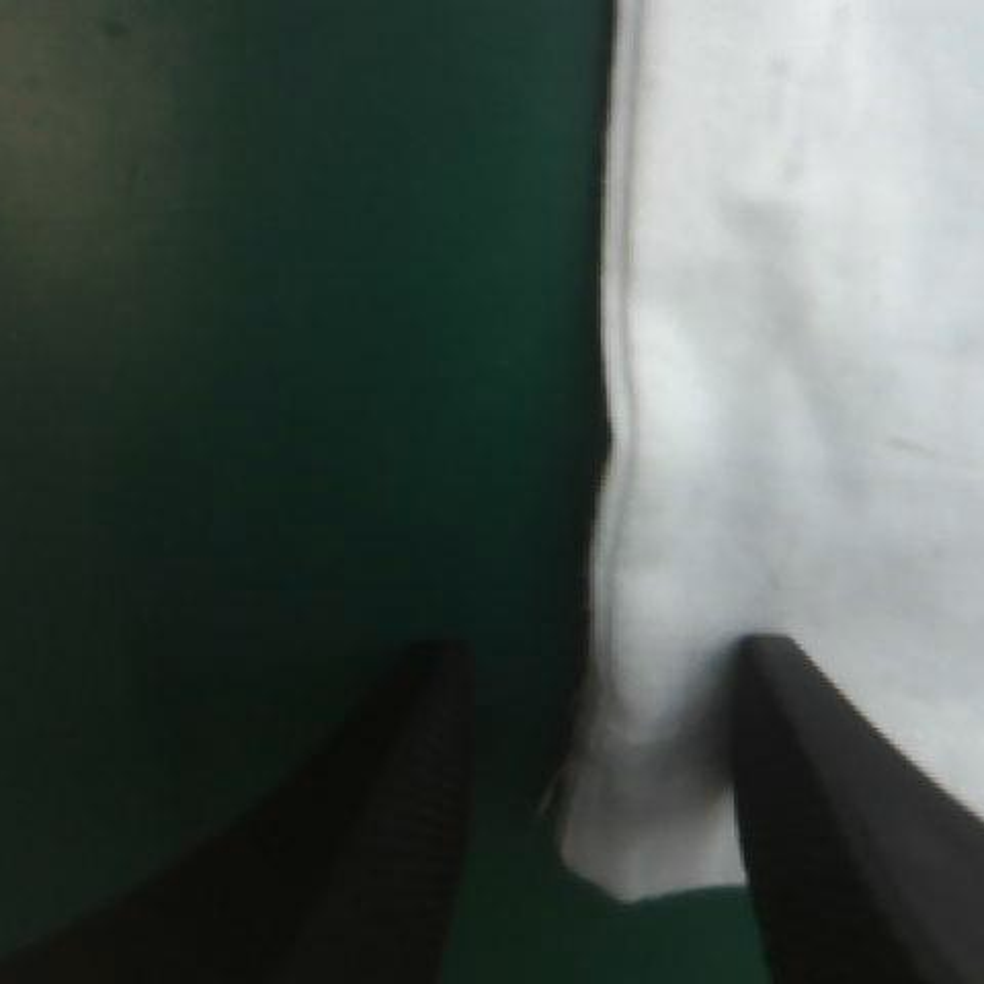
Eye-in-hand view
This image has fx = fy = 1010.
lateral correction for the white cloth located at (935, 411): right
